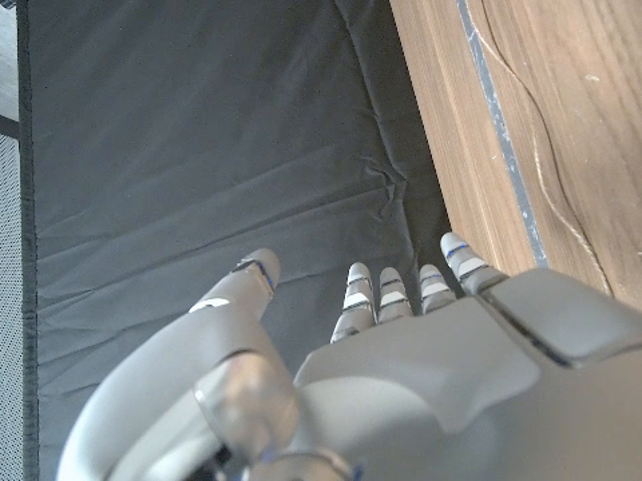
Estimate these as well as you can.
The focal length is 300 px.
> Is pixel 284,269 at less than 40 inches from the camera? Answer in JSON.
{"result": true}
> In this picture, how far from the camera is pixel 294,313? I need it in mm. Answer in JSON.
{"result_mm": 511}
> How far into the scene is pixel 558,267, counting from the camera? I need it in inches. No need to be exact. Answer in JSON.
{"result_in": 8}
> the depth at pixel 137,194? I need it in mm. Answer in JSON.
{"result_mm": 641}
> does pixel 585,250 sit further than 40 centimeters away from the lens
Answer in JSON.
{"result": false}
